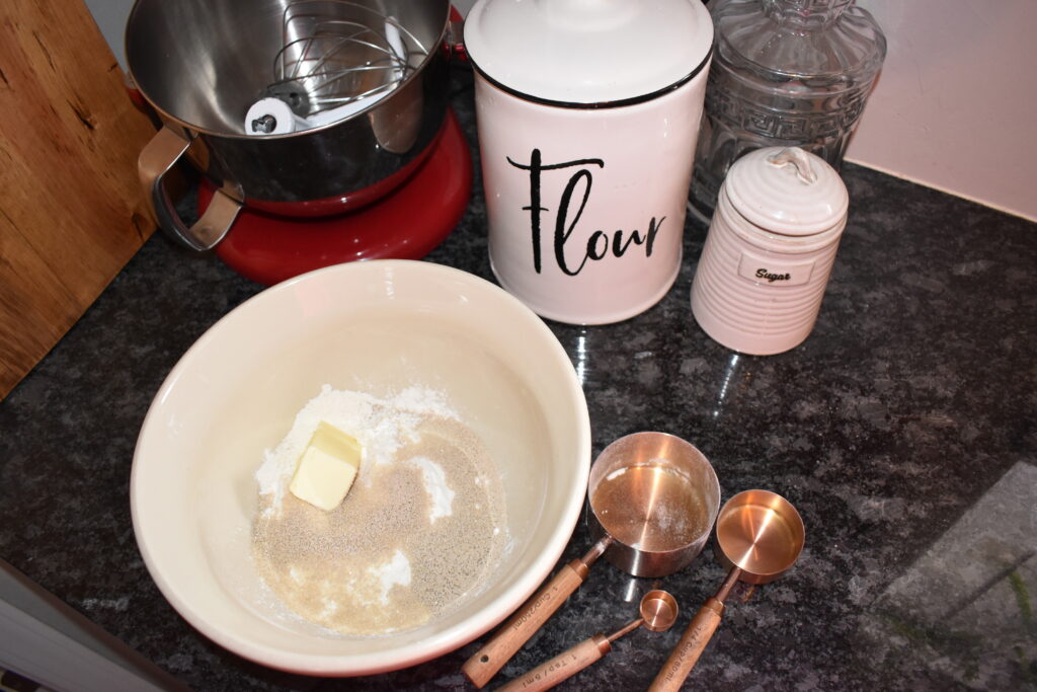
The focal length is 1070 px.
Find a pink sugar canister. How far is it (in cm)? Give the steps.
Position in the image: (769, 250)
Edges: (737, 350), (800, 148)
Span in the image = sqrt((800 - 737)^2 + (350 - 148)^2) = 212 px
Actual span: about 15.2 cm
Depth = focal length * actual span / span in the image = 1070 * 15.2 / 212 = 76.7 cm
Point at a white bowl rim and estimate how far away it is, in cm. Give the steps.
Position in the image: (444, 636)
Edges: (198, 630), (574, 372)
Span in the image = sqrt((574 - 198)^2 + (630 - 372)^2) = 456 px
Actual span: about 26.8 cm
Depth = focal length * actual span / span in the image = 1070 * 26.8 / 456 = 62.9 cm
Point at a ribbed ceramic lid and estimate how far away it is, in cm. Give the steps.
Position in the image: (787, 190)
Edges: (727, 176), (849, 206)
Span in the image = sqrt((849 - 727)^2 + (206 - 176)^2) = 126 px
Actual span: about 8.7 cm
Depth = focal length * actual span / span in the image = 1070 * 8.7 / 126 = 73.9 cm
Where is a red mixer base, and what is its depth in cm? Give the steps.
Position in the image: (357, 228)
Edges: (225, 263), (470, 184)
Span in the image = sqrt((470 - 225)^2 + (263 - 184)^2) = 257 px
Actual span: about 21.8 cm
Depth = focal length * actual span / span in the image = 1070 * 21.8 / 257 = 90.8 cm
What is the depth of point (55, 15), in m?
0.825
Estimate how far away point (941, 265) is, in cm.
91.8
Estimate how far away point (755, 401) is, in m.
0.846
